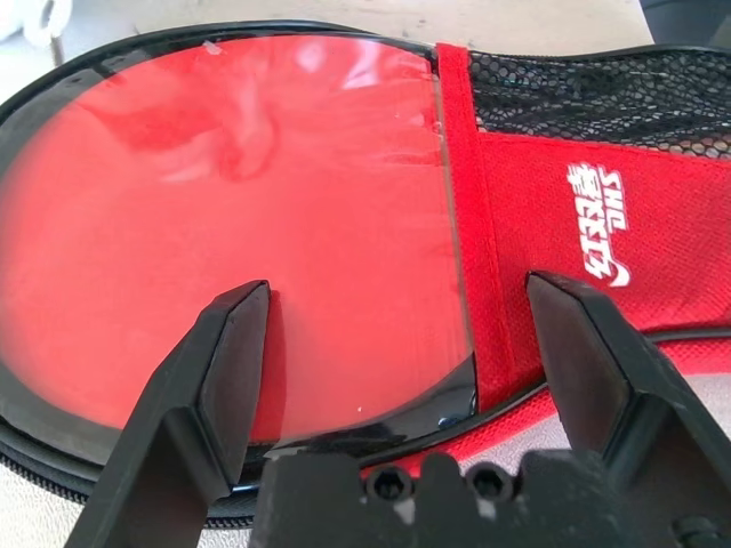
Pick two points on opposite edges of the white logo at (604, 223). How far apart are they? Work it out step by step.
Physical span ≈ 1.6 cm
Edges: (578, 229), (626, 219)
Apparent span = √((626 - 578)² + (229 - 219)²) = 49 px
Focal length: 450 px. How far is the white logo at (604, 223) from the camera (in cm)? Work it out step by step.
Distance from the camera = focal length · physical span / apparent span = 450 · 1.6 / 49 = 14.7 cm
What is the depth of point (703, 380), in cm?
13.0
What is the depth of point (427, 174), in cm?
14.8
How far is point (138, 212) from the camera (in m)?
0.14
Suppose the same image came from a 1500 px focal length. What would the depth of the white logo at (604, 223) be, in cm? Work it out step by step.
Distance from the camera = focal length · physical span / apparent span = 1500 · 1.6 / 49 = 49.0 cm
